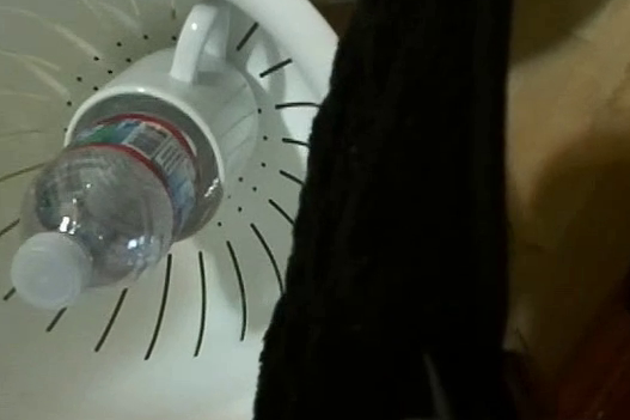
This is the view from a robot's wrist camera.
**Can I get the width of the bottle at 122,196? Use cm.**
6 cm

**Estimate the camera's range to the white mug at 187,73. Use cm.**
42 cm

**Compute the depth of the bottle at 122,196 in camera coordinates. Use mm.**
360 mm

